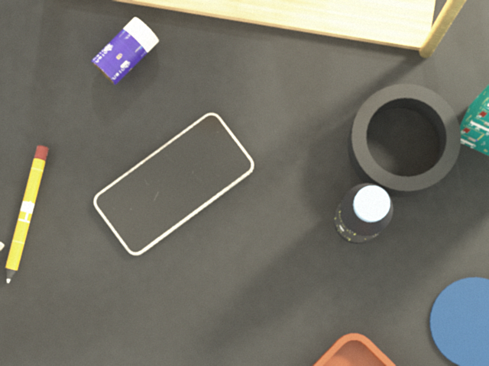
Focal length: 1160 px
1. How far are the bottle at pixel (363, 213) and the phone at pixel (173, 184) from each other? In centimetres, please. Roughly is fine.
Roughly 22 centimetres
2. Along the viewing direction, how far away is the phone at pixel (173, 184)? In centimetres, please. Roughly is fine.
Roughly 113 centimetres
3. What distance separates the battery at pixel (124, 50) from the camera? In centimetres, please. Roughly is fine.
Roughly 113 centimetres
